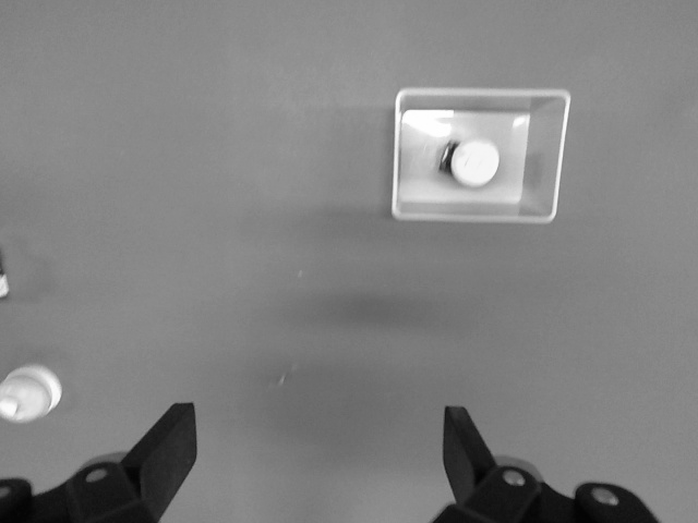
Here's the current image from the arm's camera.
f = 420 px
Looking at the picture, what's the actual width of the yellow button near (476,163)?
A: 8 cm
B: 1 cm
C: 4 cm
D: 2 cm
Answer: C
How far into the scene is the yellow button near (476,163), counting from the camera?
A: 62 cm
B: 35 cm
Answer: B
